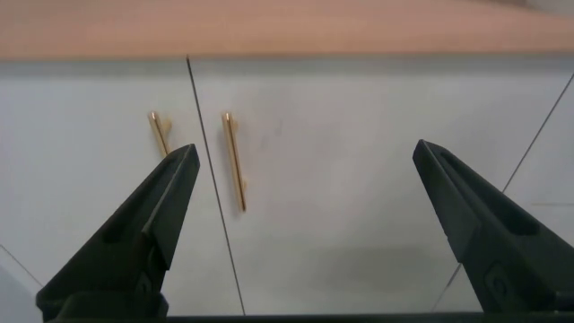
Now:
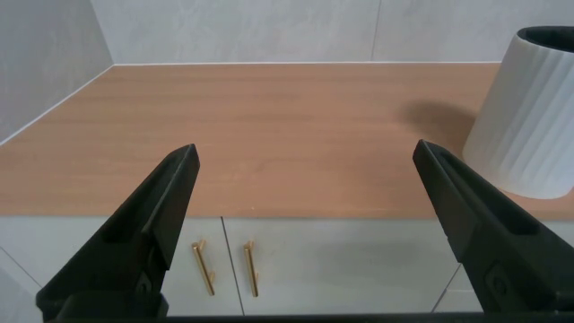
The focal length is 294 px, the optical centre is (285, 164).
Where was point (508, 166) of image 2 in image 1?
out of view
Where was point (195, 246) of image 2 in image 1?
[154, 116]
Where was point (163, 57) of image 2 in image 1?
out of view
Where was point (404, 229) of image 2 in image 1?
[455, 80]
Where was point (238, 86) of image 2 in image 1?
out of view
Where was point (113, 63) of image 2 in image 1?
out of view
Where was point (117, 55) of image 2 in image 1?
out of view
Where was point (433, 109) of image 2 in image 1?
out of view
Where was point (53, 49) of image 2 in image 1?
out of view
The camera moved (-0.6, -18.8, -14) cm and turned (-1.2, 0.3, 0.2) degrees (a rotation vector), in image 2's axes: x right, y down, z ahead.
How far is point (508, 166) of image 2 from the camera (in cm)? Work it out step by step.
In image 1: out of view, so can't triangulate
Estimated depth ≈ 40.3 cm
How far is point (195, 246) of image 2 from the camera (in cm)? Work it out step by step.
In image 1: (154, 116)
Lens distortion: small
With the camera's turn undone = (154, 116) rotated by (1.2, -0.3, -0.2) degrees = (151, 110)
Disparity in y = 110 - 246 = -136 px
Pixels from centre = 110 - 164 = -54 px
Depth = (focal length * move down - pixels from centre * move ahead) / disparity = (294 * (-18.8) - (-54) * (-14)) / (-136) = (-5527.2 - 756) / (-136) = -6283.2 / (-136) = 46.2 cm
